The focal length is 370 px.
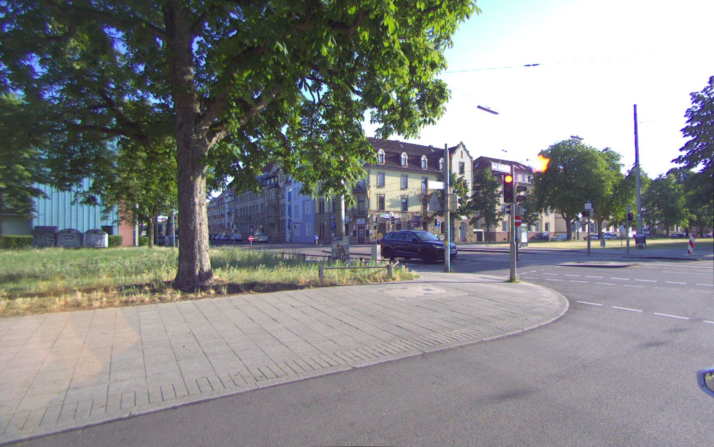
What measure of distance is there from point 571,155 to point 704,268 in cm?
5354

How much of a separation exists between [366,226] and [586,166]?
34.7 m

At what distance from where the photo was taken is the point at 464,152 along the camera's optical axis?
220 feet

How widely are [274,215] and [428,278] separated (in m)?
72.9

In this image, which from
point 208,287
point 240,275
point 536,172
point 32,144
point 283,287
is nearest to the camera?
point 208,287

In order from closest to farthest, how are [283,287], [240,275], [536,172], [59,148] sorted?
[283,287]
[240,275]
[59,148]
[536,172]

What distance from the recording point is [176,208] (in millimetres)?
7616

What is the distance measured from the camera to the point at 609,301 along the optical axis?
759 centimetres

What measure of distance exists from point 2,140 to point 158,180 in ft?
13.3

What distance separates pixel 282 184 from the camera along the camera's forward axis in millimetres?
78131

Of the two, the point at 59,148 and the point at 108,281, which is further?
the point at 59,148

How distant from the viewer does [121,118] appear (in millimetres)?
9962

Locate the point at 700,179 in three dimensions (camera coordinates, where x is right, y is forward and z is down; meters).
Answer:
(27.42, 29.51, -3.60)

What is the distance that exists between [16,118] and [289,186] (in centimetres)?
6567

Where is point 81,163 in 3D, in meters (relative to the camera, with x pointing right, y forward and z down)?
(-8.29, 10.89, -1.79)

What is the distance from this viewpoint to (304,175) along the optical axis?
12.3 m

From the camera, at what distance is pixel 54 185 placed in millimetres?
10427

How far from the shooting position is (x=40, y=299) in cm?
630

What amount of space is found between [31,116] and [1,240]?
27.0 m

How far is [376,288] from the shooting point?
8.32 meters

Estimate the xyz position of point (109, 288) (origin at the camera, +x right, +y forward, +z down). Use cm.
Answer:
(-482, 707, 116)

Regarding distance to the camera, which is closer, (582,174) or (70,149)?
(70,149)

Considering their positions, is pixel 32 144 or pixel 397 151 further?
pixel 397 151
